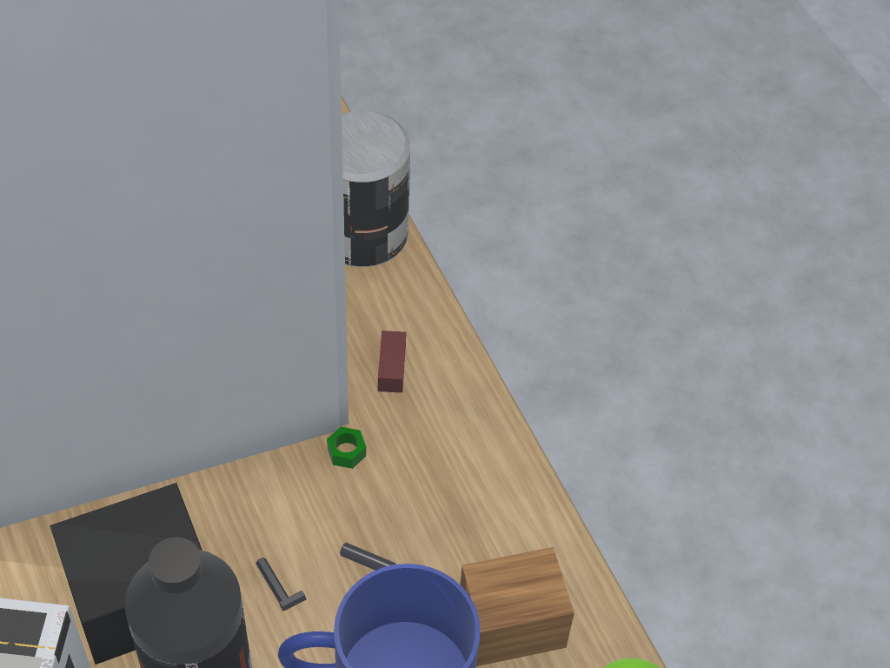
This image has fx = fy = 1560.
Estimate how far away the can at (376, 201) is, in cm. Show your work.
Actual size ≈ 12.3 cm
Edge pixels: (375, 112), (378, 264)
Size in pixels = √((378 − 375)² + (264 − 112)²) = 152 px
Depth = focal length × actual size / size in pixels = 1560 × 12.3 / 152 = 126.2 cm
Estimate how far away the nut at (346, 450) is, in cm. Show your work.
Actual size ≈ 2.9 cm
Edge pixels: (346, 428), (346, 467)
Size in pixels = 467 − 428 = 39 px
Depth = focal length × actual size / size in pixels = 1560 × 2.9 / 39 = 116.0 cm
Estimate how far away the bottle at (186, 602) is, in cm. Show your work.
Actual size ≈ 7.0 cm
Edge pixels: (125, 602), (242, 602)
Size in pixels = 242 − 125 = 117 px
Depth = focal length × actual size / size in pixels = 1560 × 7.0 / 117 = 93.3 cm
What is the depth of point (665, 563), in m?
1.782
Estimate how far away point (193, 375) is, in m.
1.041
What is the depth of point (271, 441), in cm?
113.9
